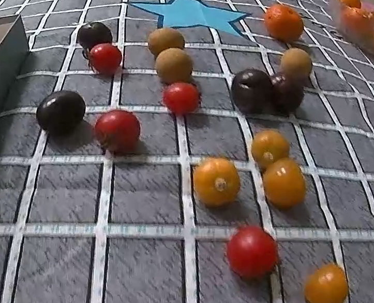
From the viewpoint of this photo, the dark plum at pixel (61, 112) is 16 centimetres away.
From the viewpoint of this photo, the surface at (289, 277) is 13 centimetres away.
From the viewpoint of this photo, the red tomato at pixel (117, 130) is 16 centimetres away.
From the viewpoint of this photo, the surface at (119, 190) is 15 centimetres away.
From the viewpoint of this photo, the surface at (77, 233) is 13 centimetres away.
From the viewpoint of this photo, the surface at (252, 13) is 34 centimetres away.
